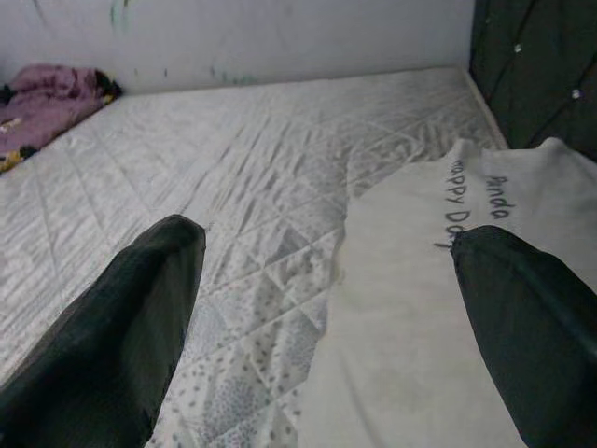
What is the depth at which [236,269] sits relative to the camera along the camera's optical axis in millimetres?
614

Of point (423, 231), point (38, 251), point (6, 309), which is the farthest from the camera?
point (38, 251)

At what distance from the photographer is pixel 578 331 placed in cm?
6.2

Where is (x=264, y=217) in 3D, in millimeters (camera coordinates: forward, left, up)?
(712, 67, 3)

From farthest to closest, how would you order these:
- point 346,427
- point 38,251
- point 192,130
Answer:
1. point 192,130
2. point 38,251
3. point 346,427

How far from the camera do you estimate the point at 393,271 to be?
0.338m

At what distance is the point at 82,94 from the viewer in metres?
1.367

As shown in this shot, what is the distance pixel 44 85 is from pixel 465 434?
5.667ft

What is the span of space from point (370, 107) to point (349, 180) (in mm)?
348

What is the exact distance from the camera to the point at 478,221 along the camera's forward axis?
1.240 feet

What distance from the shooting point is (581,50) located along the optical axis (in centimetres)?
49.8

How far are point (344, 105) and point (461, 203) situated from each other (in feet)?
2.386

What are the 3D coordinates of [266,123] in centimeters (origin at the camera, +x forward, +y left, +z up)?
(104.6, 9.4, 26.5)

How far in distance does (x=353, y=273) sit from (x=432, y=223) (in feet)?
0.310

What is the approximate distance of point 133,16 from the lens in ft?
4.207

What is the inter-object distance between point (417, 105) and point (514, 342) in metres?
0.995

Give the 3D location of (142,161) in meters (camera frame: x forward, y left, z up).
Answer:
(0.977, 0.408, 0.152)

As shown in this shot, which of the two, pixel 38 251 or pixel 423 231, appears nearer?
pixel 423 231

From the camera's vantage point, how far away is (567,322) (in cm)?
6.4

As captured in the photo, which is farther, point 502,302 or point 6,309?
point 6,309

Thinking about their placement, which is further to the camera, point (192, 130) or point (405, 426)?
point (192, 130)

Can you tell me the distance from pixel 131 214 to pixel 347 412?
0.672m

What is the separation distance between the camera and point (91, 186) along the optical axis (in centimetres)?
91.4
